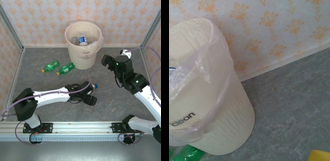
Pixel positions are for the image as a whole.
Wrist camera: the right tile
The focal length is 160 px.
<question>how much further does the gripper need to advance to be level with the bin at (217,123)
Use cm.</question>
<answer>The approach depth from the fingertips to the bin at (217,123) is about 21.9cm.</answer>
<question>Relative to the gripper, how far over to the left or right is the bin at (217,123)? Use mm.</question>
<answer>Centering the tool tip on the bin at (217,123) calls for a sideways translation of 21mm left.</answer>
